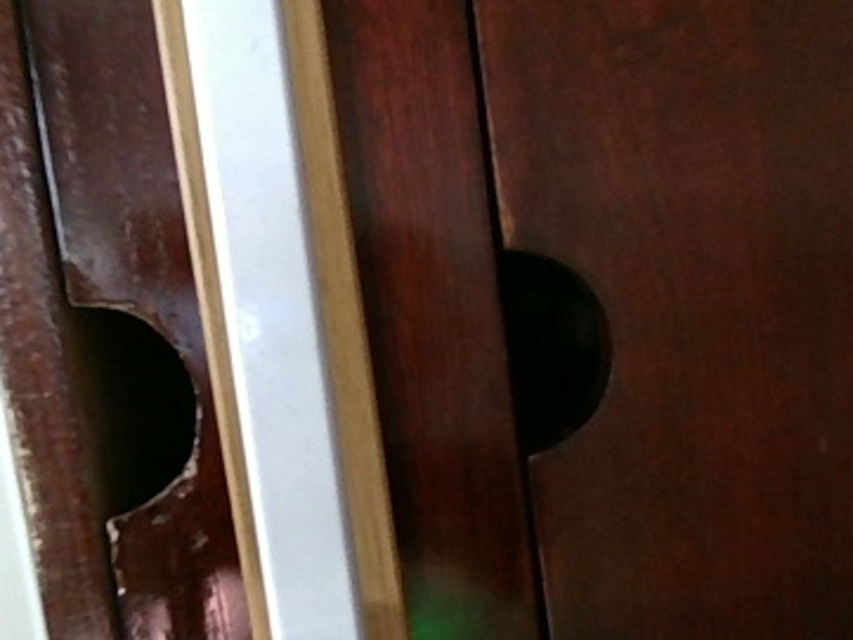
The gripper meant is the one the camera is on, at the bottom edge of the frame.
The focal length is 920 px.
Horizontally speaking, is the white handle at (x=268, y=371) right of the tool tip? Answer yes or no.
No.
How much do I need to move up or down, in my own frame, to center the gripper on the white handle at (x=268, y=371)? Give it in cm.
Shift 5 cm up to line up.
